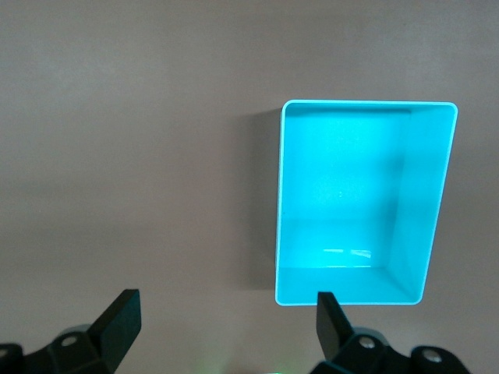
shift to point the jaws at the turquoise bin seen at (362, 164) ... 209 millimeters to the right, then 60 millimeters up.
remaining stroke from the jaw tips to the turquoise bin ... 369 millimeters.
